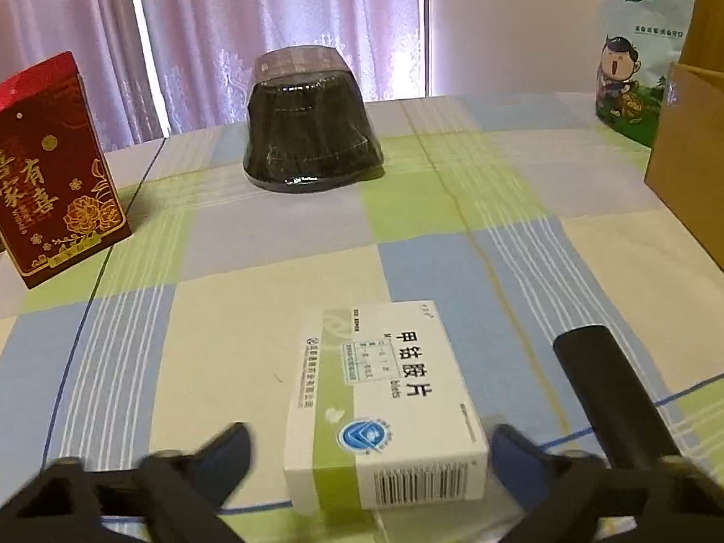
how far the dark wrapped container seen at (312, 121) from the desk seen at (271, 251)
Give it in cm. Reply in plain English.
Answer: The dark wrapped container seen at (312, 121) and the desk seen at (271, 251) are 11.9 centimeters apart.
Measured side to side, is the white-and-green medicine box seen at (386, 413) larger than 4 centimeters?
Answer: yes
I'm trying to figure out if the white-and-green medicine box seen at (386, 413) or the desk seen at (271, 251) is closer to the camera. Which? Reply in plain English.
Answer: Looking at the white-and-green medicine box seen at (386, 413) and the desk seen at (271, 251), what sits nearer the lens is the white-and-green medicine box.
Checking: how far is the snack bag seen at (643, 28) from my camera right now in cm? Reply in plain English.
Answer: In this image, the depth of the snack bag seen at (643, 28) is roughly 35.9 centimeters.
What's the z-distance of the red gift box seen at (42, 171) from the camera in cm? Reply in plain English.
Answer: From the viewpoint of this photo, the red gift box seen at (42, 171) is 26.5 centimeters away.
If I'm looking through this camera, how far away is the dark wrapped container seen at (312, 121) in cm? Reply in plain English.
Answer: From the viewpoint of this photo, the dark wrapped container seen at (312, 121) is 35.2 centimeters away.
